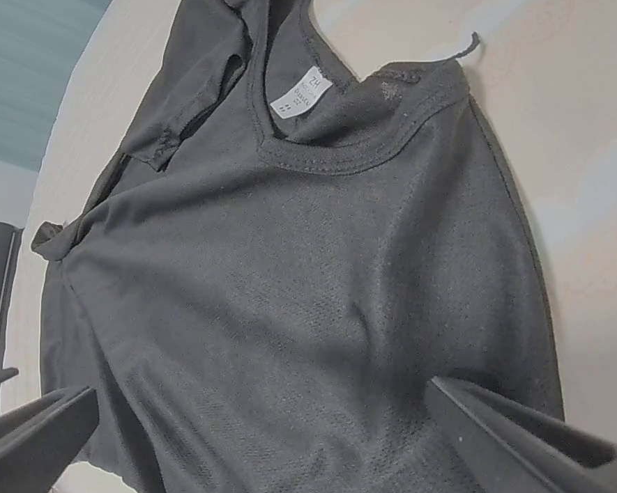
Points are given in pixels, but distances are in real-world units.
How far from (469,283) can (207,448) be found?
133 millimetres

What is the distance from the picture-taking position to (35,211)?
2.787ft

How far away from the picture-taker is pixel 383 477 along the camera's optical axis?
0.103 meters

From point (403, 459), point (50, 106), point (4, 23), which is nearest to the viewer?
point (403, 459)

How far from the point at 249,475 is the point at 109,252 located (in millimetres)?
238

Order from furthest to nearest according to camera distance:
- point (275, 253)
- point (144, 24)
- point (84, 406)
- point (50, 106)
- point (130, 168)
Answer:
point (50, 106) → point (144, 24) → point (130, 168) → point (275, 253) → point (84, 406)

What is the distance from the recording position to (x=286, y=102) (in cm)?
17.7

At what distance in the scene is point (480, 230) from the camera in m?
0.110

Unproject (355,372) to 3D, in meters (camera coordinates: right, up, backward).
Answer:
(0.016, -0.042, -0.119)

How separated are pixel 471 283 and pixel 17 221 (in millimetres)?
2759

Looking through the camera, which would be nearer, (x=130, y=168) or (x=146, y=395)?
(x=146, y=395)

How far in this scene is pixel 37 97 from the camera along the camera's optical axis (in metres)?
1.594

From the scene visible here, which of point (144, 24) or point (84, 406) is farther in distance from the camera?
point (144, 24)

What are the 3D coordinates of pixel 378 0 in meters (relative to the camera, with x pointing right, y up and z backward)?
(0.039, 0.122, -0.158)

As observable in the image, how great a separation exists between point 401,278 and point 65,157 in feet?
2.711

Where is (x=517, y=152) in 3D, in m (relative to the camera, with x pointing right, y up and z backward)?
(0.069, 0.029, -0.108)

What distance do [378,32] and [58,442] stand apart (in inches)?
7.72

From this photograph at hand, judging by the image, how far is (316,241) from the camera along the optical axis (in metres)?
0.151

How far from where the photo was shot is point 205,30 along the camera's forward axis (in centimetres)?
25.2

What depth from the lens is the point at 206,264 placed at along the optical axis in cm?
19.1

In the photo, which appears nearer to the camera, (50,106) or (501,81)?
(501,81)

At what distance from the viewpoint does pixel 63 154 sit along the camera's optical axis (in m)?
0.718

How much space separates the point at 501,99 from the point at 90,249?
1.201 feet
